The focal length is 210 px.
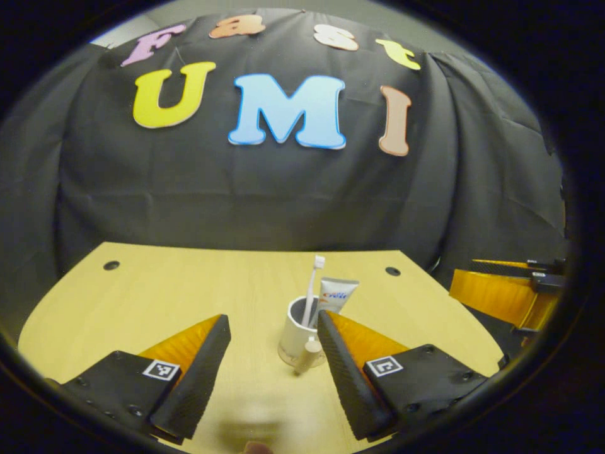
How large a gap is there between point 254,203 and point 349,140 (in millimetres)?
411

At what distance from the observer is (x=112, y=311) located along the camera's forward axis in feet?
0.857

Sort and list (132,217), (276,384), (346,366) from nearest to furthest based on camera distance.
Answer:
(346,366) → (276,384) → (132,217)

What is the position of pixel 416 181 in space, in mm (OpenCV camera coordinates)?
(452, -199, 679)

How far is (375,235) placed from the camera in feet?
2.497

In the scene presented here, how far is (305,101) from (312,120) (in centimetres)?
7.8

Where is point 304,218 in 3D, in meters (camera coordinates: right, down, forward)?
(0.009, -0.035, 0.721)

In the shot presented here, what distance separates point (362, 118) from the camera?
1.899 ft

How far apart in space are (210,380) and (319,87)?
789mm

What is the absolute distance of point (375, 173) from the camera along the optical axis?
25.65 inches

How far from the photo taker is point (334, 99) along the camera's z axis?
0.559 m

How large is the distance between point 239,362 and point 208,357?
262 mm

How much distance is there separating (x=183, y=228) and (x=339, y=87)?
32.00 inches

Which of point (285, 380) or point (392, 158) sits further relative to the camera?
point (392, 158)

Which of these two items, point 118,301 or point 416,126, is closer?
point 118,301

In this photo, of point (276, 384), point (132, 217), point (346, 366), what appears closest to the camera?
point (346, 366)

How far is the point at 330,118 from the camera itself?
23.20 inches

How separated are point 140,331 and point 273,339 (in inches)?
10.80

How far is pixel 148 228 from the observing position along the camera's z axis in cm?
60.4

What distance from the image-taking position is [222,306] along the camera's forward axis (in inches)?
15.44

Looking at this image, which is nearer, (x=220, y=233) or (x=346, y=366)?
(x=346, y=366)

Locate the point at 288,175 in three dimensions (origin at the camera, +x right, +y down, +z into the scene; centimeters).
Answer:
(-4.1, -19.4, 65.0)

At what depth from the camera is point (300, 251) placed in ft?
2.413
